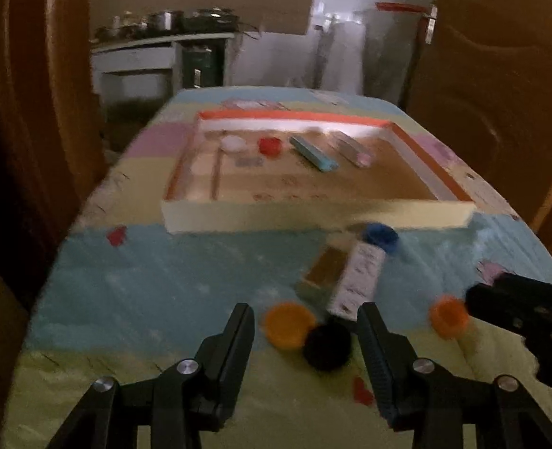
Of the pair the surface at (82, 288) and the surface at (241, 11), the one farther out is the surface at (241, 11).
From the surface at (166, 22) to the surface at (325, 85) it is 1.05 metres.
The distance from the camera to the surface at (478, 52) is 0.62 metres.
The real-world distance between the surface at (478, 52) and the surface at (384, 55) is approximately 0.96 metres.
The distance from the camera to the surface at (166, 22) is 1.37 metres.
Seen from the camera, of the surface at (384, 55) and the surface at (210, 343) the further one is the surface at (384, 55).
From the look of it, the surface at (325, 85) is 1.49 metres from the camera.
